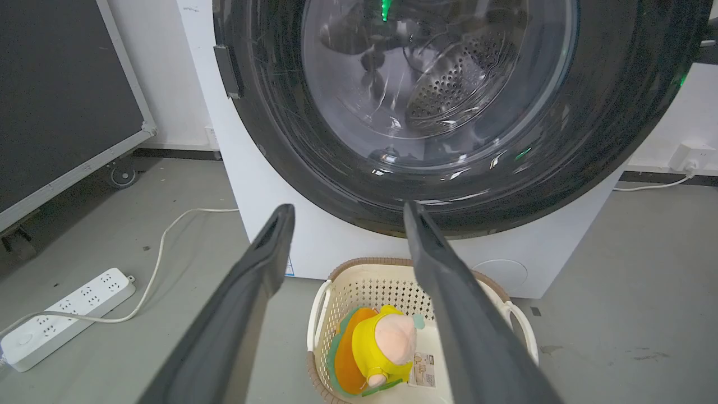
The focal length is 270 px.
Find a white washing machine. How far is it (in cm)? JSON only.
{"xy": [474, 107], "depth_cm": 37.9}
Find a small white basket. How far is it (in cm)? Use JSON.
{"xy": [372, 282], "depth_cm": 51.4}
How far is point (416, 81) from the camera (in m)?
0.373
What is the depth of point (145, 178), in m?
1.060
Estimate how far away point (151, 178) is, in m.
1.058
